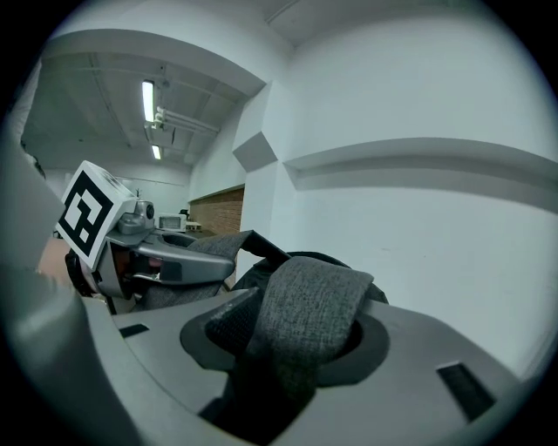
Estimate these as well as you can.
Input: From where this photo was taken, how far away is point x=275, y=184 in inches? Tell me briefly.
Output: In this image, the depth of point x=275, y=184 is roughly 31.6 in.
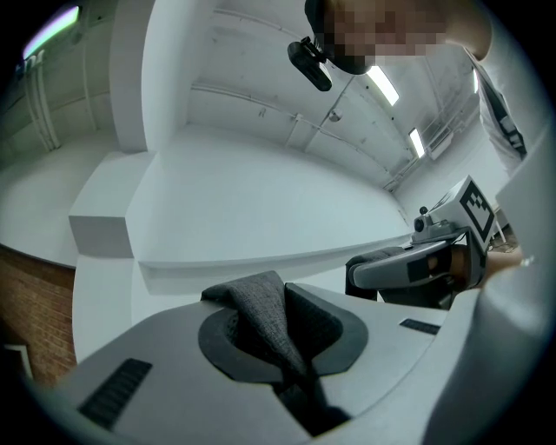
Input: From where this photo was taken, how far away is point x=156, y=210 in inches? Tell me briefly.
Output: In this image, the depth of point x=156, y=210 is roughly 24.6 in.
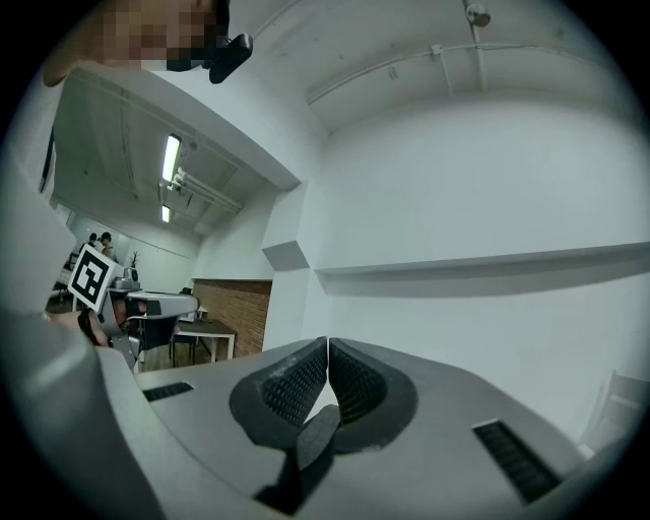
Input: From where this photo was taken, how far away is point x=378, y=318 in inches? Tell me briefly.
Output: In this image, the depth of point x=378, y=318 is roughly 33.1 in.
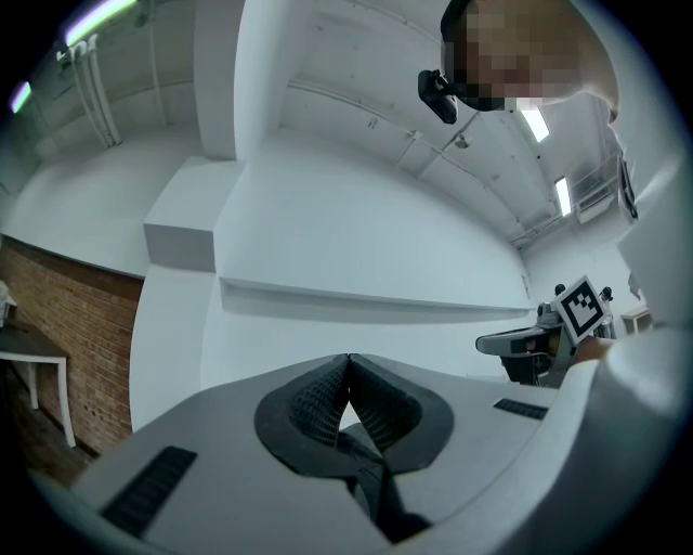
Input: From where this photo was taken, how far away is point x=486, y=223 in inches? Tell me briefly.
Output: In this image, the depth of point x=486, y=223 is roughly 96.8 in.
